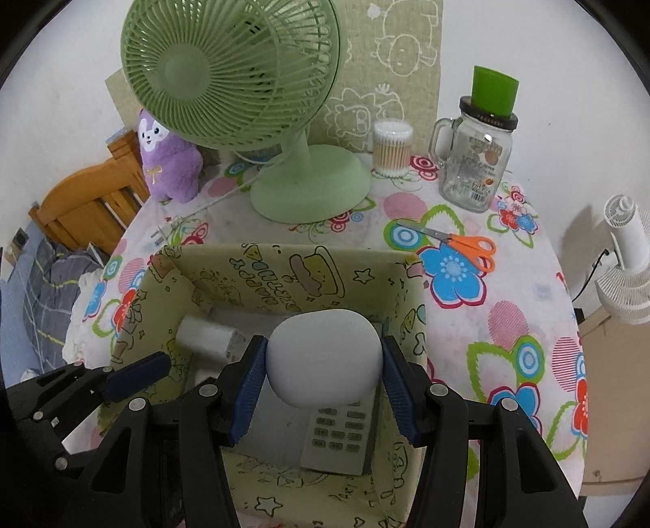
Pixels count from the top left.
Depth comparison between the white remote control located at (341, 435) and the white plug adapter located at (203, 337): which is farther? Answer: white plug adapter
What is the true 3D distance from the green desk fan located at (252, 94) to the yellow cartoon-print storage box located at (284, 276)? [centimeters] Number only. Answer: 13.7
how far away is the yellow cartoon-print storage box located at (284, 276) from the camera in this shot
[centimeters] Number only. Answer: 17.2
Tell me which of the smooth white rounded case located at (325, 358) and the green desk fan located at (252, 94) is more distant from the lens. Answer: green desk fan
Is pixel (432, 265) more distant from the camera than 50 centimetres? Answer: No.
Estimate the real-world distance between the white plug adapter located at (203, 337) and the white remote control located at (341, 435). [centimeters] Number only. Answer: 12.7
